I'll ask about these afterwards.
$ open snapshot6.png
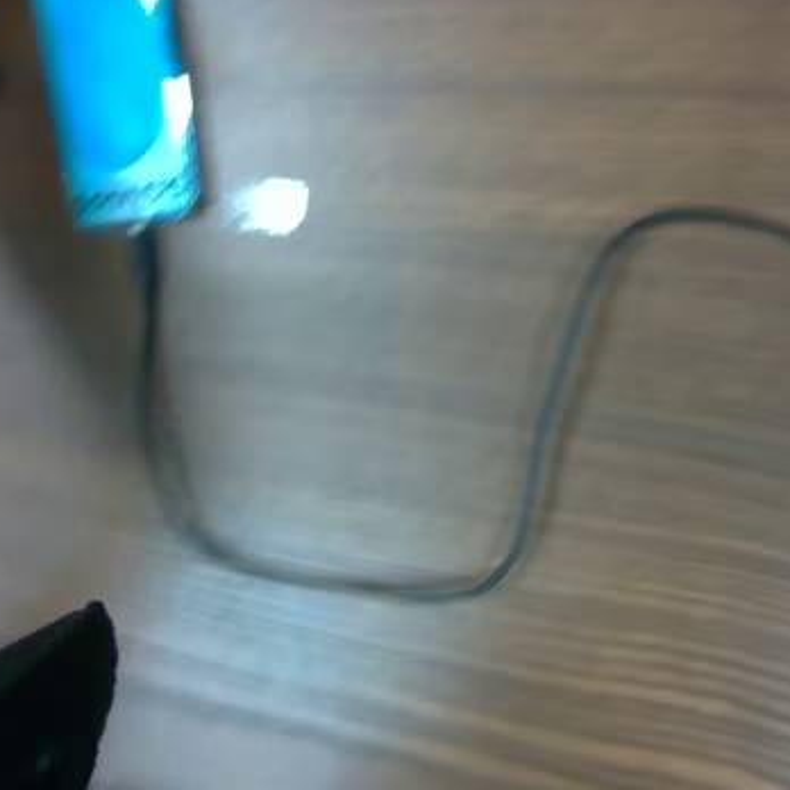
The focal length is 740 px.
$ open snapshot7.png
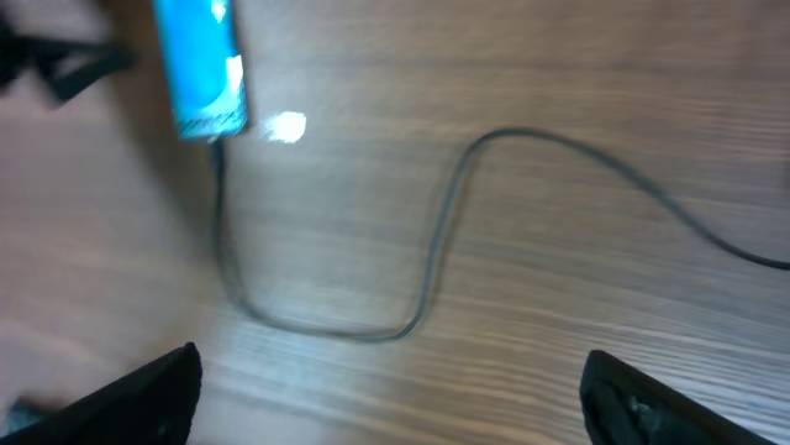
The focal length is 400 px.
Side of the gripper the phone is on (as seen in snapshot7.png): left
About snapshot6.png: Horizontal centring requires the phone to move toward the right.
